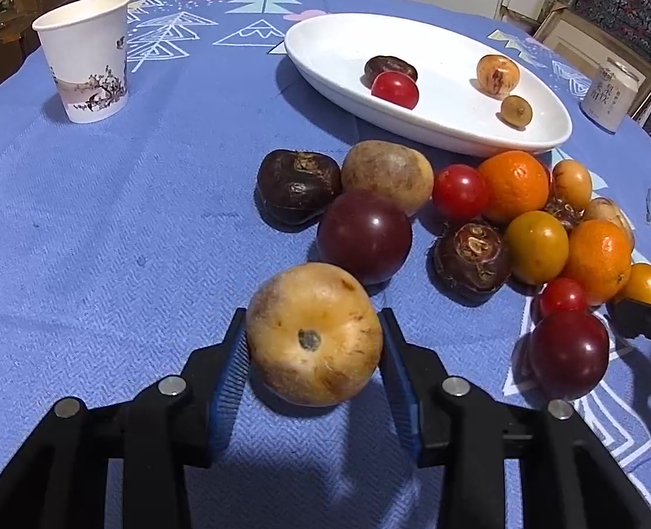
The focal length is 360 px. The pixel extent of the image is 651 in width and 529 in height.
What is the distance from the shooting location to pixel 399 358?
95 millimetres

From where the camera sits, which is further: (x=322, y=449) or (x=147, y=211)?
(x=147, y=211)

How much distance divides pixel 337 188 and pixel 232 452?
12.8 centimetres

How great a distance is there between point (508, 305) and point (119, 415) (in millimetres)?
171

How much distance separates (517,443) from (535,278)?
0.376 ft

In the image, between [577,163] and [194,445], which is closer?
[194,445]

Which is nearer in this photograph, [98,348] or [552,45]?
[98,348]

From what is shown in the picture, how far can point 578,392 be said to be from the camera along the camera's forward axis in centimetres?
11.5

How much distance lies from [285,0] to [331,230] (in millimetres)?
453

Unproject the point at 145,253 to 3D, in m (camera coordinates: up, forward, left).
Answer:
(0.004, 0.151, 0.083)

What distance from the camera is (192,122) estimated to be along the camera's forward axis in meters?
0.215

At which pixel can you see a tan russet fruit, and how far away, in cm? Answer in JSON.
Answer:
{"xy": [314, 334], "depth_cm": 10.1}

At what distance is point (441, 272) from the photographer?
0.520ft

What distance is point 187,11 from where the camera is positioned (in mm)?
367

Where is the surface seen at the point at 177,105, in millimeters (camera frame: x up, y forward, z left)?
(114, 226, 107)

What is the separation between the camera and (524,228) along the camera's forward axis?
0.518 ft

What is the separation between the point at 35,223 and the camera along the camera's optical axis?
0.146 metres

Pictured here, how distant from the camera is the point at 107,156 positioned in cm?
18.5

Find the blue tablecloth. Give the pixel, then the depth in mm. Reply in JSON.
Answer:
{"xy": [56, 254], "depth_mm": 139}
